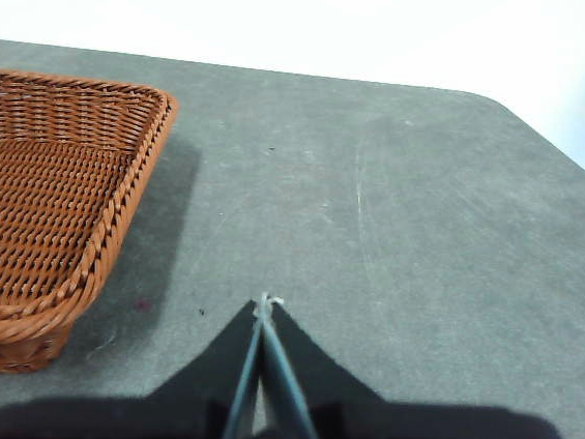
How much further along its pointing direction must the tool tip go to reach the level of the reddish-brown wicker basket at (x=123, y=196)? A rough figure will do. Spell it out.
=> fourteen centimetres
Is the reddish-brown wicker basket left or right of the robot hand?
=> left
